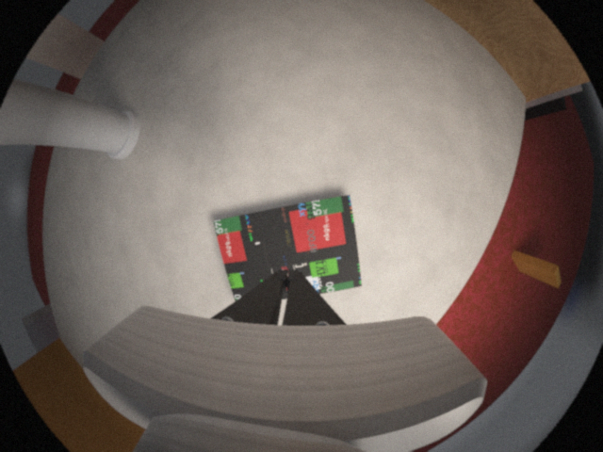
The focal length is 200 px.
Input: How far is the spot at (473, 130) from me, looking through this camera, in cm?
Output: 21.9
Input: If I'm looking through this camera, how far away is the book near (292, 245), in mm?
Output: 244
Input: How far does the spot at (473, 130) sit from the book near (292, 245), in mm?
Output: 348
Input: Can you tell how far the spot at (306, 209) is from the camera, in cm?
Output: 23.8
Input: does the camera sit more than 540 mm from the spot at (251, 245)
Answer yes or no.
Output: no
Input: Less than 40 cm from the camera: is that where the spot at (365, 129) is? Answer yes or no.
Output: yes
